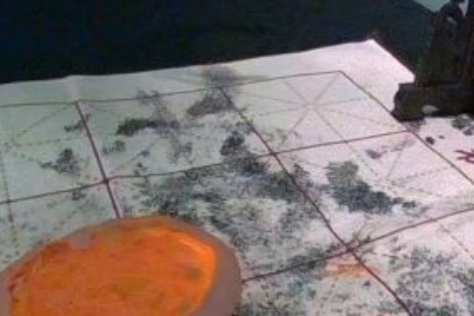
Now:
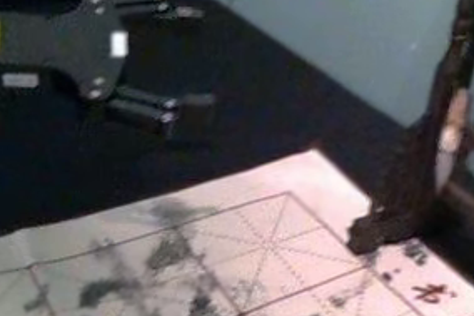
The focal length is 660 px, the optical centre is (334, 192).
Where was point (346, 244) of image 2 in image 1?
[391, 112]
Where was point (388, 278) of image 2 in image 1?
[430, 141]
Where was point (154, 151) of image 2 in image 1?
[212, 32]
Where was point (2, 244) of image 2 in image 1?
[54, 84]
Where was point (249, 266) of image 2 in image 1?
[288, 120]
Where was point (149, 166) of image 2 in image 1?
[205, 42]
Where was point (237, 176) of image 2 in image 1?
[291, 55]
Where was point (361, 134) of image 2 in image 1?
[423, 34]
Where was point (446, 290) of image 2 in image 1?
out of view
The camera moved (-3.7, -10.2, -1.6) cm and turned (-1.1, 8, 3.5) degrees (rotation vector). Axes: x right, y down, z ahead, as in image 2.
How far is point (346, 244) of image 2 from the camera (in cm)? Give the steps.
In image 1: (391, 112)
Lens distortion: small
With the camera's turn undone = (391, 112) rotated by (1.1, -8, -3.5) degrees = (293, 99)
Parallax in y = 99 - 244 = -145 px
Pixels from centre = 99 - 192 = -93 px
Depth = (focal length * move down - pixels from centre * move ahead) / parallax = (660 * (-10.2) - (-93) * (-1.6)) / (-145) = (-6732 - 148.8) / (-145) = -6880.8 / (-145) = 47.5 cm
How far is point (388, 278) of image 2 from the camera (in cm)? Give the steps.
In image 1: (430, 141)
Lens distortion: small
With the camera's turn undone = (430, 141) rotated by (1.1, -8, -3.5) degrees = (334, 126)
Parallax in y = 126 - 278 = -152 px
Pixels from centre = 126 - 192 = -66 px
Depth = (focal length * move down - pixels from centre * move ahead) / parallax = (660 * (-10.2) - (-66) * (-1.6)) / (-152) = (-6732 - 105.6) / (-152) = -6837.6 / (-152) = 45.0 cm
